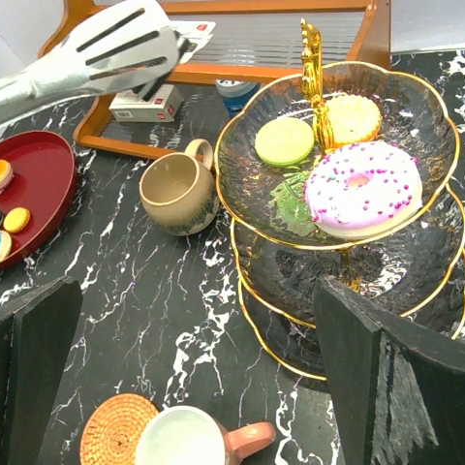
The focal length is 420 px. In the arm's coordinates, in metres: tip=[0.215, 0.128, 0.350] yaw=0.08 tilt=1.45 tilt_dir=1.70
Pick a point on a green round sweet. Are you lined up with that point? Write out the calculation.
Green round sweet: pixel (285, 139)
Where the gripper would land if lowered straight down: (322, 426)
Offset right in the image ~ 0.027 m (as if seen from straight overhead; perspective puts the point's pixel left of the landing spot)
Offset up in the image ~ 0.165 m
Image right, in the arm's axes = (cos(yaw), sin(yaw)) = (cos(0.08), sin(0.08)) = (0.997, 0.080)
Image up, in the arm's axes = (-sin(yaw), cos(yaw)) = (-0.080, 0.997)
Move = offset right * image right + offset up * image up = 0.027 * (0.997, 0.080) + 0.165 * (-0.080, 0.997) = (0.014, 0.167) m
New position = tip + move = (0.215, 0.128) + (0.014, 0.167) = (0.229, 0.295) m
Length of the move = sqrt(0.014**2 + 0.167**2) = 0.168 m
Lined up (within 0.02 m)? 0.168 >= 0.02, so no
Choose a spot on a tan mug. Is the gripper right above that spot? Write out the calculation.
Tan mug: pixel (179, 167)
Where the gripper would land if lowered straight down: (322, 426)
Offset right in the image ~ -0.132 m
Offset up in the image ~ 0.318 m
Image right, in the arm's axes = (cos(yaw), sin(yaw)) = (cos(0.08), sin(0.08)) = (0.997, 0.080)
Image up, in the arm's axes = (-sin(yaw), cos(yaw)) = (-0.080, 0.997)
Move = offset right * image right + offset up * image up = -0.132 * (0.997, 0.080) + 0.318 * (-0.080, 0.997) = (-0.157, 0.306) m
New position = tip + move = (0.215, 0.128) + (-0.157, 0.306) = (0.058, 0.434) m
Length of the move = sqrt((-0.157)**2 + 0.306**2) = 0.344 m
Lined up (within 0.02 m)? 0.344 >= 0.02, so no
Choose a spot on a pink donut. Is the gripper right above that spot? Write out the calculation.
Pink donut: pixel (364, 186)
Where the gripper would land if lowered straight down: (322, 426)
Offset right in the image ~ 0.071 m
Offset up in the image ~ 0.090 m
Image right, in the arm's axes = (cos(yaw), sin(yaw)) = (cos(0.08), sin(0.08)) = (0.997, 0.080)
Image up, in the arm's axes = (-sin(yaw), cos(yaw)) = (-0.080, 0.997)
Move = offset right * image right + offset up * image up = 0.071 * (0.997, 0.080) + 0.090 * (-0.080, 0.997) = (0.064, 0.095) m
New position = tip + move = (0.215, 0.128) + (0.064, 0.095) = (0.279, 0.223) m
Length of the move = sqrt(0.064**2 + 0.095**2) = 0.115 m
Lined up (within 0.02 m)? 0.115 >= 0.02, so no
